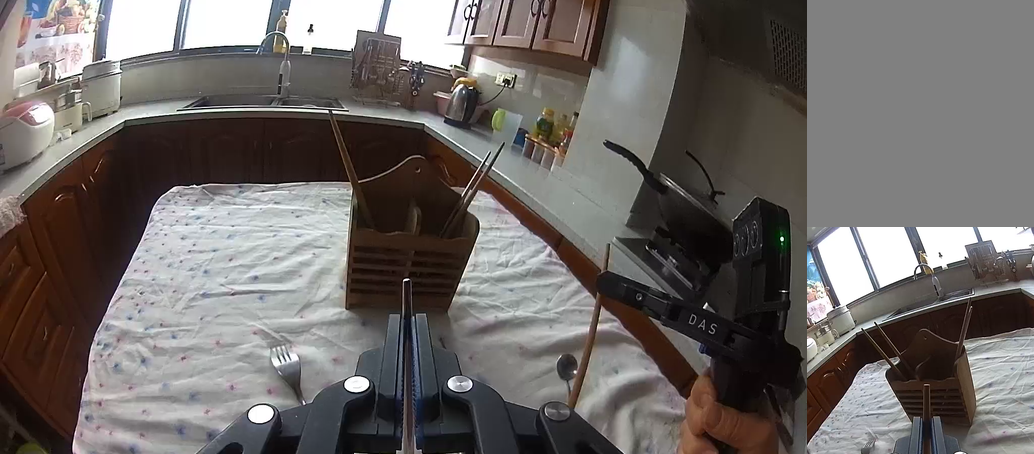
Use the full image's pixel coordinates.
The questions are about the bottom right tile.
More than 0.2 ft between the camera and the wooden chopstick seen at [927, 402]? -> Yes.
Is it the spot at [932, 379] or the spot at [946, 270] that's farther from the camera? -> The spot at [946, 270].
Depth of the spot at [1019, 322] from the viewer? -> 4.0 ft.
i need the depth for the spot at [968, 337] -> 4.5 ft.
The spot at [817, 280] or the spot at [906, 229], farther from camera? -> The spot at [817, 280].
